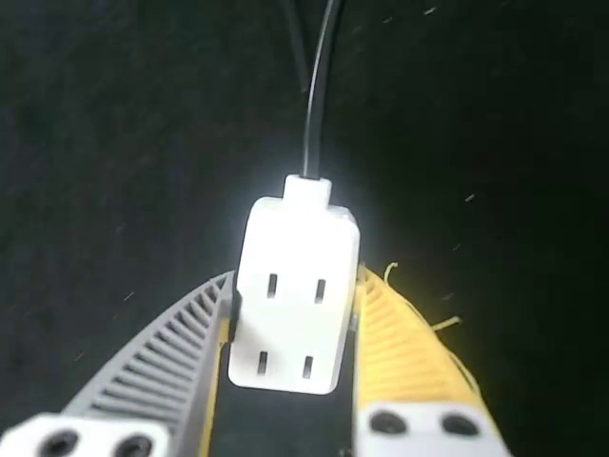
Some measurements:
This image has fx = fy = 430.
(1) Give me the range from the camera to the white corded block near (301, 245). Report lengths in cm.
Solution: Its depth is about 11.9 cm.
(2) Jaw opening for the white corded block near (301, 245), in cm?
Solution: 3.2 cm, roughly.
